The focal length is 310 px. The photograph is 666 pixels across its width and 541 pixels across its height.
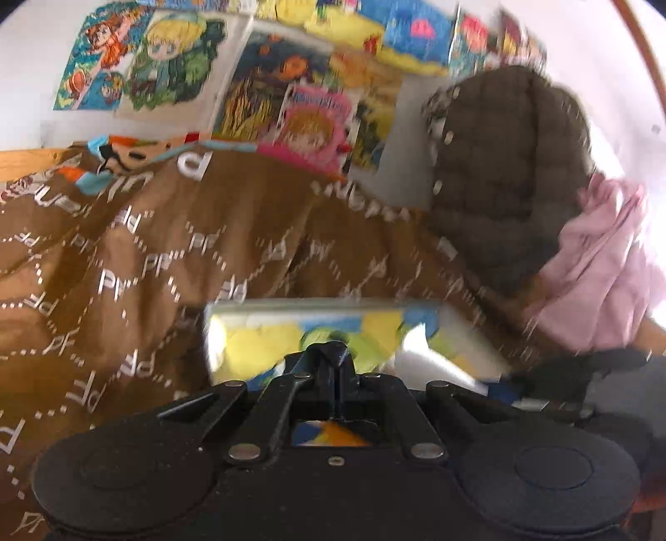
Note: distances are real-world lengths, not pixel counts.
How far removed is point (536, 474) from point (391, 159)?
1023 mm

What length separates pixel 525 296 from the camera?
0.619 meters

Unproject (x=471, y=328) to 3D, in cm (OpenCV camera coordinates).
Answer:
(22.0, 6.7, 47.2)

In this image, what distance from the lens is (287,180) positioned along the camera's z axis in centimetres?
47.2

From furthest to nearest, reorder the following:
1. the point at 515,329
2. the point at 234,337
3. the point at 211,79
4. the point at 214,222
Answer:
1. the point at 211,79
2. the point at 515,329
3. the point at 214,222
4. the point at 234,337

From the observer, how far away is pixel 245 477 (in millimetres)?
51

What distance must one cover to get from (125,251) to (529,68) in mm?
970

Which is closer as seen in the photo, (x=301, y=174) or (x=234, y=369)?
(x=234, y=369)

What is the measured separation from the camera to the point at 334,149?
2.861 ft

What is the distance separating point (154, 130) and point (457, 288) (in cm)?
85.2

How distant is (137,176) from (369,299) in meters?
0.397

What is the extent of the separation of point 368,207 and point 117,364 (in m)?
0.471

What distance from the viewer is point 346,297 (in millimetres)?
408

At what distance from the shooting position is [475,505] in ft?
0.136

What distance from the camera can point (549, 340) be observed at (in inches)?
15.87

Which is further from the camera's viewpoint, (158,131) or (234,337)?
(158,131)

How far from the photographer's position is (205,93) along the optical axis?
26.90 inches

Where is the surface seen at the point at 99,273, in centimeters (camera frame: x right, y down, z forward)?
(-20.9, -1.2, 21.5)

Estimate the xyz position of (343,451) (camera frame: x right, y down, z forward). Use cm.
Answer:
(0.1, 3.6, 6.1)

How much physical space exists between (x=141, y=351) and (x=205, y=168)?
1.022 ft

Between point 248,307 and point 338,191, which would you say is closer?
point 248,307

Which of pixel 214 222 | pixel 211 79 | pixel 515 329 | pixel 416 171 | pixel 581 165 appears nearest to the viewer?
pixel 214 222

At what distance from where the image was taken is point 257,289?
0.353 m
